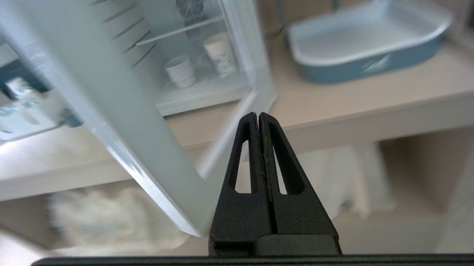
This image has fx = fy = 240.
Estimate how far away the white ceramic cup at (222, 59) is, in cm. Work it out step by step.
Actual size ≈ 11.3 cm
Opposite edges: (214, 35), (227, 75)
Apparent size = √((227 - 214)² + (75 - 35)²) = 42 px
Distance from the camera = focal length × actual size / apparent size = 240 × 11.3 / 42 = 64.6 cm
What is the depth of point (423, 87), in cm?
49.1
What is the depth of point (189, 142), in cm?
59.8
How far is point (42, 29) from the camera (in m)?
0.172
